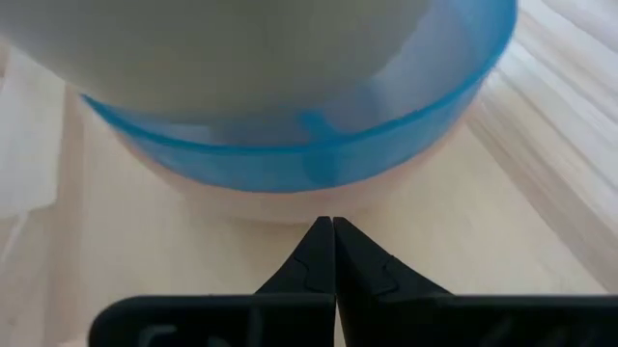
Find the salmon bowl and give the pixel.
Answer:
(281, 201)

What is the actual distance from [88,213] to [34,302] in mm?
48

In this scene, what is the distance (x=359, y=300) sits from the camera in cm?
7.1

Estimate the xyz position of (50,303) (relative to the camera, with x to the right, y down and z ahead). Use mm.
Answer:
(-127, 63, 153)

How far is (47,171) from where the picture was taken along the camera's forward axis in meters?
0.193

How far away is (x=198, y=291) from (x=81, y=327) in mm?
55

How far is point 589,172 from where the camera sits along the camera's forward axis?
0.173 m

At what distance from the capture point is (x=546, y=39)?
238 mm

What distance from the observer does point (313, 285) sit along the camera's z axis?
0.061 m

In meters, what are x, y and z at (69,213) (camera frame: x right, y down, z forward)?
(-0.136, 0.022, 0.178)

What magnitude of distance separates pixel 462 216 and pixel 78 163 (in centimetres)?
22.8

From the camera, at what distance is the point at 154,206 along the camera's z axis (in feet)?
0.575

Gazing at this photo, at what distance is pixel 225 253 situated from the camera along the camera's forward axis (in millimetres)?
158

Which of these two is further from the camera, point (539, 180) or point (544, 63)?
point (544, 63)

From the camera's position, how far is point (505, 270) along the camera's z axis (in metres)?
0.145

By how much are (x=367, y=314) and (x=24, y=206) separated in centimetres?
21.1

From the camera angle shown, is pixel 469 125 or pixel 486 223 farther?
pixel 469 125

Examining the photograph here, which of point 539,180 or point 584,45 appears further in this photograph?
point 584,45
